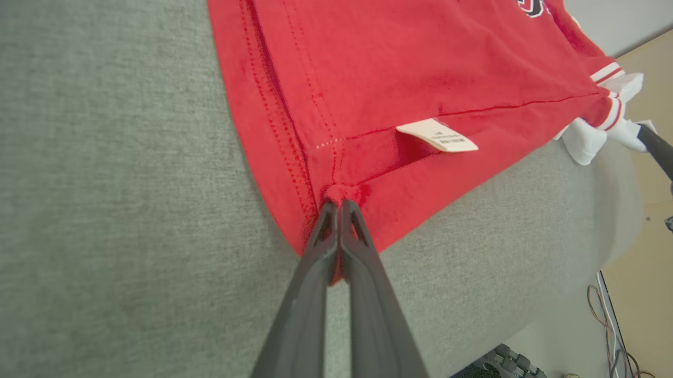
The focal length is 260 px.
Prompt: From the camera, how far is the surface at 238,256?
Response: ~8.2 centimetres

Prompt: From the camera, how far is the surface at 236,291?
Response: ~8.1 centimetres

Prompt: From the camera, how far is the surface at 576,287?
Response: ~20.5 centimetres

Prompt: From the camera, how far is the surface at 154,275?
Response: ~7.2 centimetres

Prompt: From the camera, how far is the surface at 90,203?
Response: ~6.8 centimetres

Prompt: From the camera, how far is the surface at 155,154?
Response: ~7.7 centimetres

